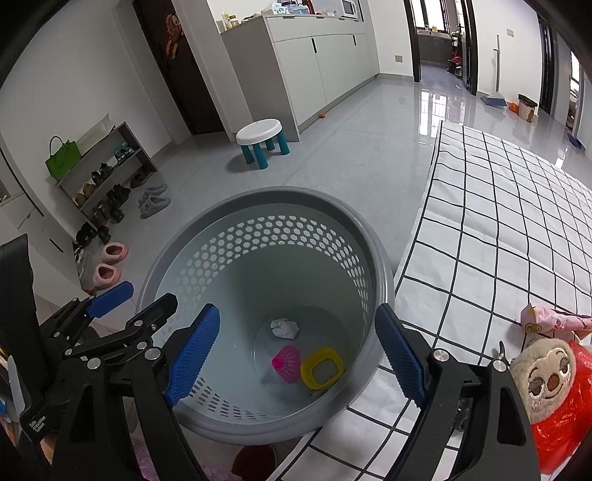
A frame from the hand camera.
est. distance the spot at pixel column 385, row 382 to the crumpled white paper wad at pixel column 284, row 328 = 28.5 cm
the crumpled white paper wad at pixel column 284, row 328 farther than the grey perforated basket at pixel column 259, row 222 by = 10.8 cm
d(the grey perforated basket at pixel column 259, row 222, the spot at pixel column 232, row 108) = 143.3 cm
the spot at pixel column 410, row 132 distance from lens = 116.7 cm
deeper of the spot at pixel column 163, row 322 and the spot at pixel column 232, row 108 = The spot at pixel column 232, row 108
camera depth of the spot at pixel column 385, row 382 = 13.5 cm
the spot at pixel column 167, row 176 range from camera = 152.6 cm
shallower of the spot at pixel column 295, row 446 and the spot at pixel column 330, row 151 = The spot at pixel column 295, row 446
